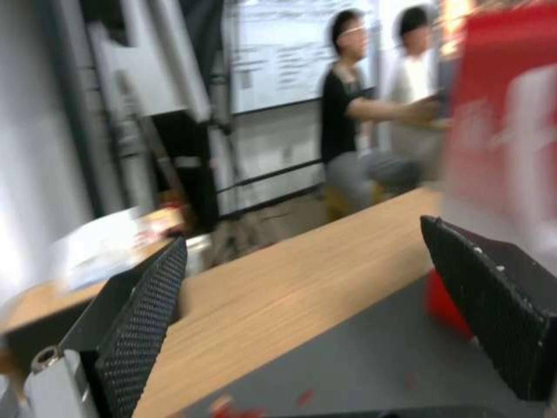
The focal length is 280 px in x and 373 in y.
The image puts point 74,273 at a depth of 41.1 cm.
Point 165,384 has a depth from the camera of 37.9 cm.
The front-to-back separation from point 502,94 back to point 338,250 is 35.8 cm.
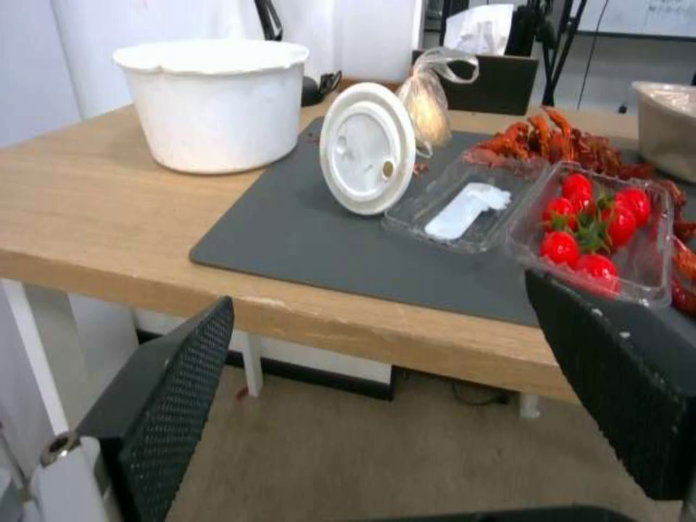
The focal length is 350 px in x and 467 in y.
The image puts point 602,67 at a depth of 242.6 cm.
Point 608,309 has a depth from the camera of 8.8 cm.
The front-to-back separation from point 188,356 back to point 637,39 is 222.4 cm.
